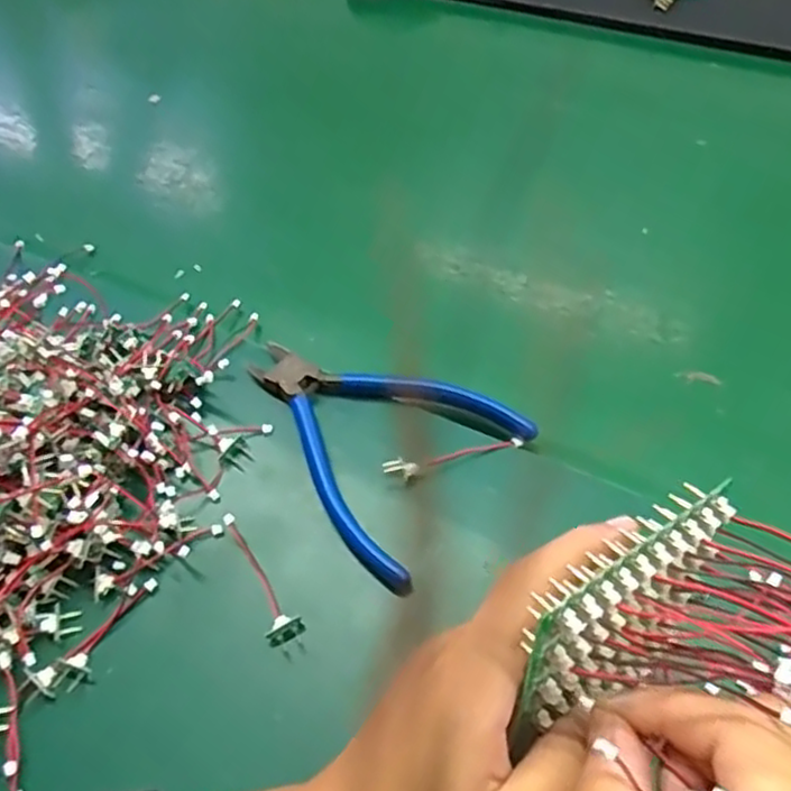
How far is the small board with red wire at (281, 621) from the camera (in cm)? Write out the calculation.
Edge pixels: (228, 513), (285, 644)
Real span across the line of sight: about 6.1 cm
Apparent span = sqrt((285 - 228)^2 + (644 - 513)^2) = 143 px
Focal length: about 760 px
Depth = focal length * real span / apparent span = 760 * 6.1 / 143 = 32.4 cm
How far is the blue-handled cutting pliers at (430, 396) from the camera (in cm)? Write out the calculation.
Edge pixels: (250, 370), (537, 434)
Real span across the line of sight: about 14.2 cm
Apparent span = sqrt((537 - 250)^2 + (434 - 370)^2) = 294 px
Depth = focal length * real span / apparent span = 760 * 14.2 / 294 = 36.7 cm
